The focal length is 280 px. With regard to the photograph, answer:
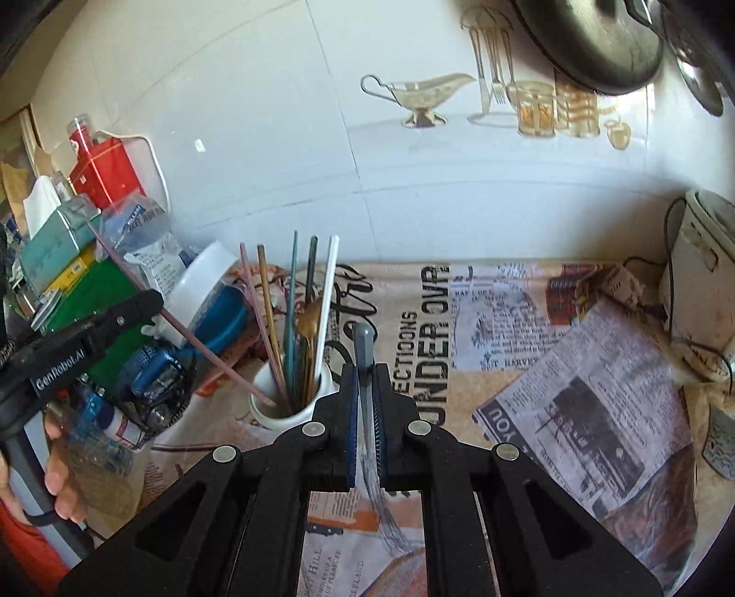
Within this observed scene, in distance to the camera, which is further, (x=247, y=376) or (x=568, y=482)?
(x=247, y=376)

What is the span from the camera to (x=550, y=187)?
29.9 centimetres

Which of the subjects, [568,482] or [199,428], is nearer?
[568,482]

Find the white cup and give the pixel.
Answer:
[294,409]

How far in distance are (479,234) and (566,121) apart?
0.22 metres

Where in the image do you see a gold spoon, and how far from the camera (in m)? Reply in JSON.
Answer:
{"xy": [310, 322], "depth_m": 0.266}

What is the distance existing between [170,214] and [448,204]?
0.50 m

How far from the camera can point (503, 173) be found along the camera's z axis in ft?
1.01

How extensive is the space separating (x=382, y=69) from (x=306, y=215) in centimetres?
24.5

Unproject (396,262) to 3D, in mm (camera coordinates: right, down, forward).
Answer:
(59, -66, 449)

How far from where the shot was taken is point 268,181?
385 millimetres

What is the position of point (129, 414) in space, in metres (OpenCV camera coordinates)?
(-0.357, 0.173, 0.307)

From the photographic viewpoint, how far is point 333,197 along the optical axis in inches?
15.33

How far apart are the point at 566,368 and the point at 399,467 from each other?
348mm

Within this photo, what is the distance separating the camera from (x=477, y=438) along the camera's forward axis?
271 mm

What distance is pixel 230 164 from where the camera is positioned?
37.0cm

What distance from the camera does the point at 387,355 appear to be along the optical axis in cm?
38.3

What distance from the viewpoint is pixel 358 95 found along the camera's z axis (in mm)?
277

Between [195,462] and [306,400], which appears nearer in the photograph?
[306,400]

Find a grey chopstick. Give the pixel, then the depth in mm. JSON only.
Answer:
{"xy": [364, 349], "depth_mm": 127}
